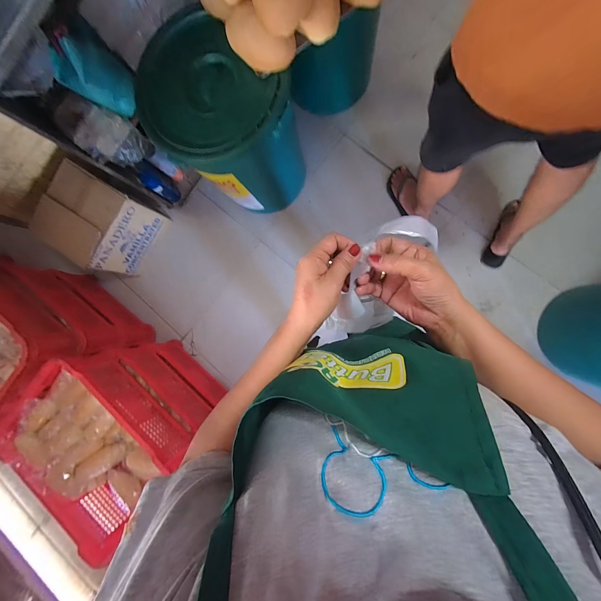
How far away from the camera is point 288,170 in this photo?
40.20 inches

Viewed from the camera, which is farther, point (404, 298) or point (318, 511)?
point (404, 298)

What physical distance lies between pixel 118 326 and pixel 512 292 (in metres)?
1.587

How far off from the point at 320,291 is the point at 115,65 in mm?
1139

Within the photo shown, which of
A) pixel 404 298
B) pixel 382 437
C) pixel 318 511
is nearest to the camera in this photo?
pixel 318 511

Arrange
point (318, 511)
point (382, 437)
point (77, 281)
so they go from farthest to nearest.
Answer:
point (77, 281)
point (382, 437)
point (318, 511)

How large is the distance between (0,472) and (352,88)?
2044 mm

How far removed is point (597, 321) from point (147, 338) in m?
1.633

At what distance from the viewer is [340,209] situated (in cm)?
123.8

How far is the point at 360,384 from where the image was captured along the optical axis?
237mm

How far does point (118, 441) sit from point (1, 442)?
1.050 feet

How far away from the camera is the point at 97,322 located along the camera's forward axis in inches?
43.64

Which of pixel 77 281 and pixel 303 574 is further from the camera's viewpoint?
pixel 77 281

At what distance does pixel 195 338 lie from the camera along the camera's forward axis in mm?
1323

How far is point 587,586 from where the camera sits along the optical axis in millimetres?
118

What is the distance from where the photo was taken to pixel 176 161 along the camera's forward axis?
0.832 m

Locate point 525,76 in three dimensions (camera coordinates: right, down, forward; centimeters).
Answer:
(30.3, -30.1, 36.5)

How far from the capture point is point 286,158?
0.957 metres

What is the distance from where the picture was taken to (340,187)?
1.231 metres

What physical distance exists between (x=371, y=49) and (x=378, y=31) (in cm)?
5.5

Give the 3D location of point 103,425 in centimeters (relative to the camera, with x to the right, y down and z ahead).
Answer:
(-57.2, 36.2, 80.3)

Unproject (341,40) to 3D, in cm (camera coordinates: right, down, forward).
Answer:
(15.4, -96.7, 102.3)
